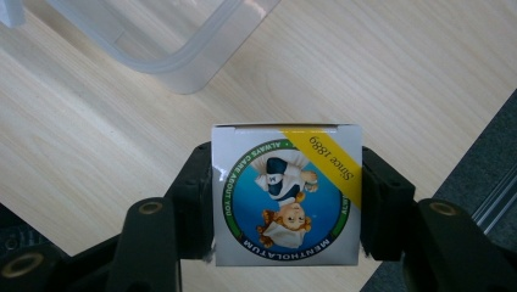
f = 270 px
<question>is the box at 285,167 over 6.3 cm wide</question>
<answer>nope</answer>
